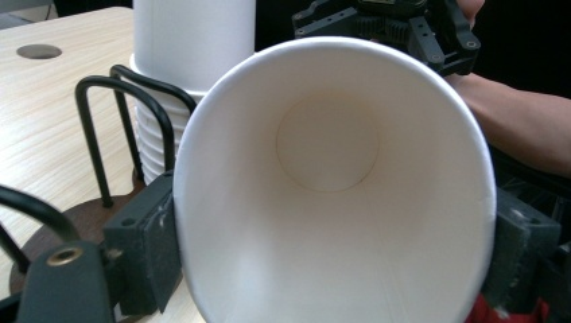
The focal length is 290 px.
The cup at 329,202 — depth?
Roughly 146 mm
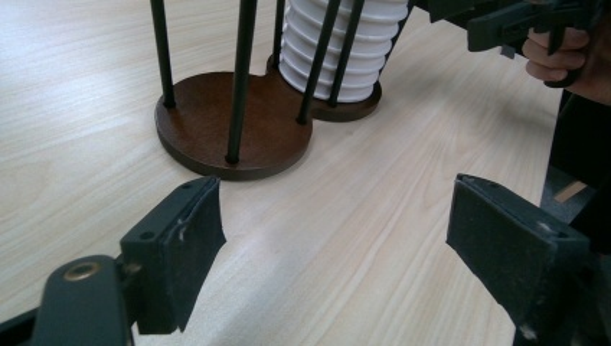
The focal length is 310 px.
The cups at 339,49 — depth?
Roughly 221 mm
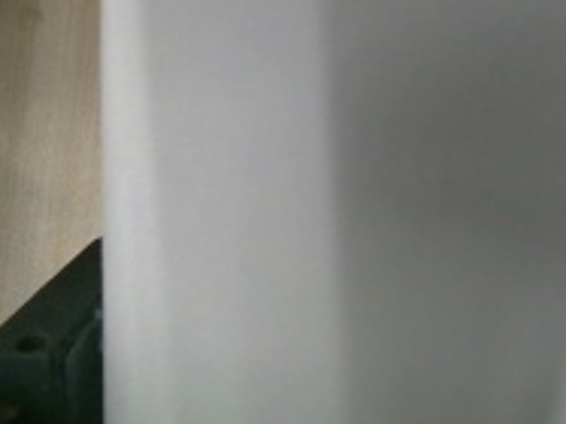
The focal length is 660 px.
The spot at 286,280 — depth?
Roughly 58 mm
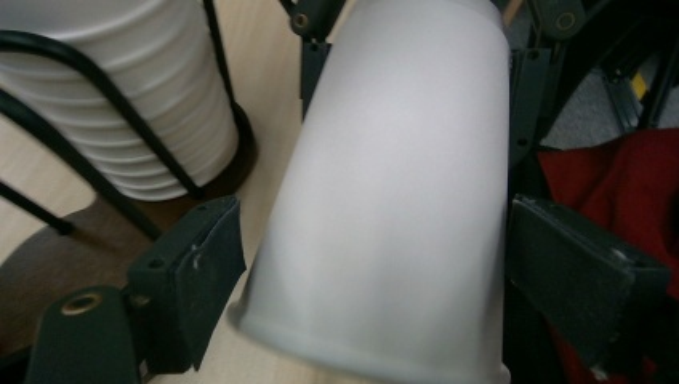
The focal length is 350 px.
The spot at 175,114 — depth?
Roughly 163 mm
